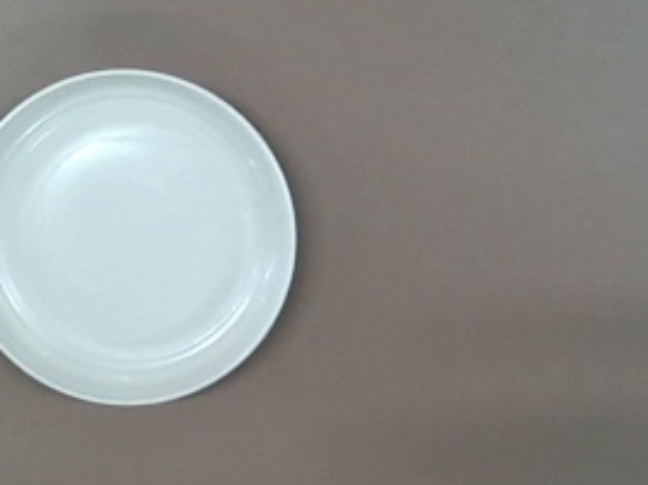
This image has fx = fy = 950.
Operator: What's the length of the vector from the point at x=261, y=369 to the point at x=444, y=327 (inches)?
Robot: Straight-line distance, the point at x=261, y=369 to the point at x=444, y=327: 4.6 in.
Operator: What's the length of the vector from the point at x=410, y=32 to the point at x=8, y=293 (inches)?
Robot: The distance separating the point at x=410, y=32 and the point at x=8, y=293 is roughly 11.4 in.
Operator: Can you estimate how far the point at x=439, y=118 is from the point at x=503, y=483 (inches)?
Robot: The distance of the point at x=503, y=483 from the point at x=439, y=118 is about 9.4 in.
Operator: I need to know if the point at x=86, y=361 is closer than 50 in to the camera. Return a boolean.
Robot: True
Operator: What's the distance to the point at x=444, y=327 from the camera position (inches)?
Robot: The depth at the point at x=444, y=327 is 23.6 in.
